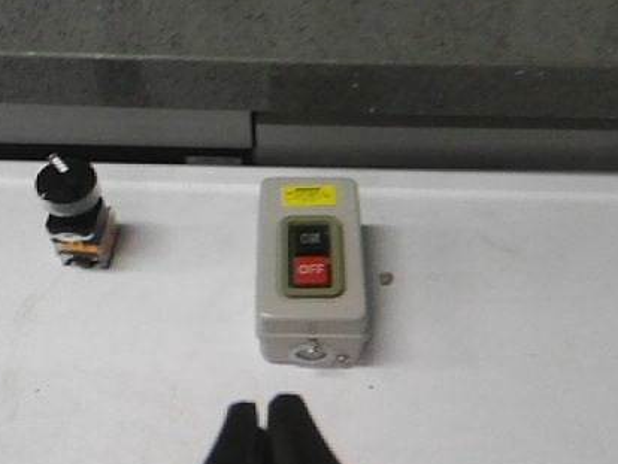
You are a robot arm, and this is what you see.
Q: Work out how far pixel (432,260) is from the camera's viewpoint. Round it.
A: I'd estimate 46 centimetres.
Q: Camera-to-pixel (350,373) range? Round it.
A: The camera is 41 centimetres from pixel (350,373).
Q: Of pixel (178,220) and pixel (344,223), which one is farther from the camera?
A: Probably pixel (178,220).
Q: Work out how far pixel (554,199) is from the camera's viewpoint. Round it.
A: The camera is 49 centimetres from pixel (554,199).
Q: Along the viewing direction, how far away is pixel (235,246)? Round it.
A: Estimated at 46 centimetres.
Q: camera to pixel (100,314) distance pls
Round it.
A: Roughly 42 centimetres from the viewpoint.
